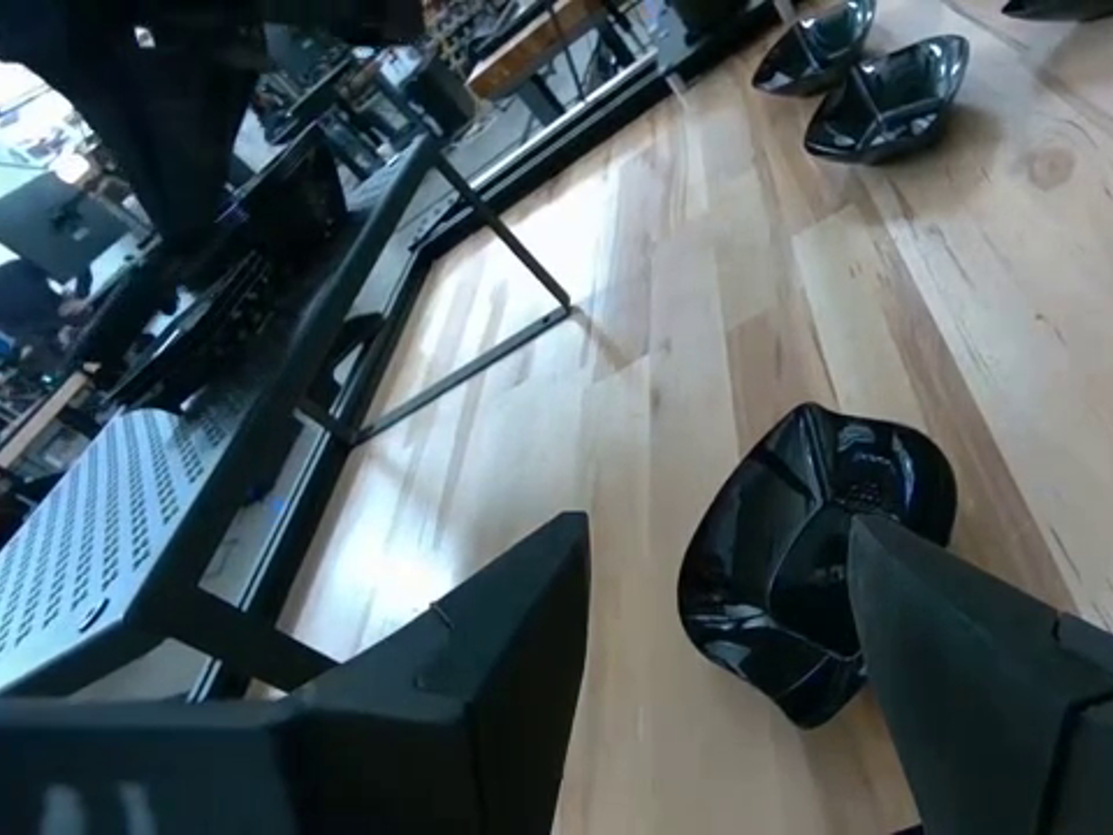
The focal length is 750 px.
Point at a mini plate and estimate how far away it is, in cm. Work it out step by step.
Pixel: (812, 560)
Opposite edges: (737, 675), (889, 423)
Size in the image = √((889 − 737)² + (675 − 423)²) = 294 px
Physical size ≈ 8.8 cm
Distance from the camera = focal length × physical size ÷ size in the image = 750 × 8.8 ÷ 294 = 22.4 cm
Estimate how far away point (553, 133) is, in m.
0.755
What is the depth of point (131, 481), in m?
0.280
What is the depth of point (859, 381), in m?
0.288
